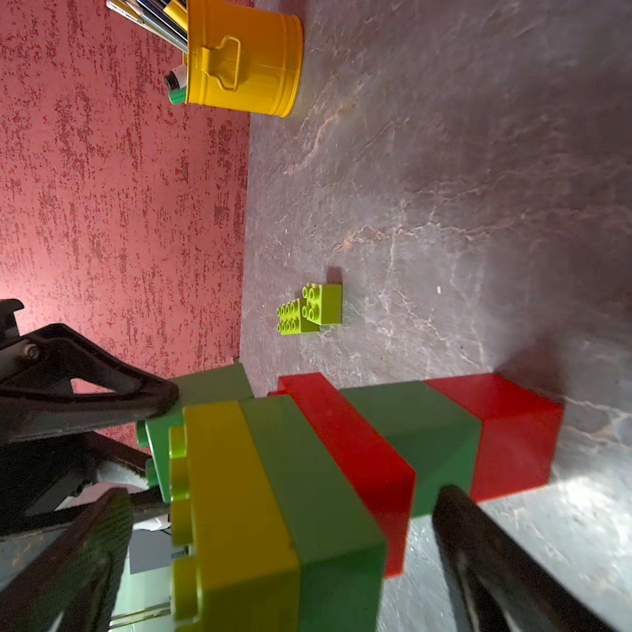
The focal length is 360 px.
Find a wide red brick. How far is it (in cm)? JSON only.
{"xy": [346, 438], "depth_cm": 10.6}
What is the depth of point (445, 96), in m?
0.18
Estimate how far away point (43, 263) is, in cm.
65.3
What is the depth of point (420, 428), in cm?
11.3
